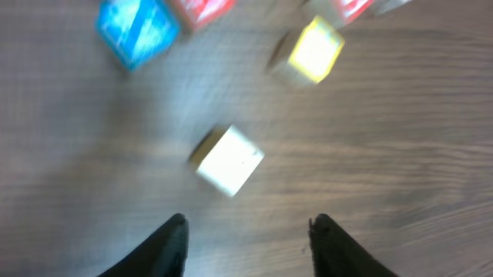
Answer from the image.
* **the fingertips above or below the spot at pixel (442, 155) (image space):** below
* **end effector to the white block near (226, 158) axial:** 63 mm
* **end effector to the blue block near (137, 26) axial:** 72 mm
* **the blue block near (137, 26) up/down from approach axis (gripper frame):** 68 mm up
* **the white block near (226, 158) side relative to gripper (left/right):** left
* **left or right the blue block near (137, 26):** left
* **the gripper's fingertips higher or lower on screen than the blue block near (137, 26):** lower
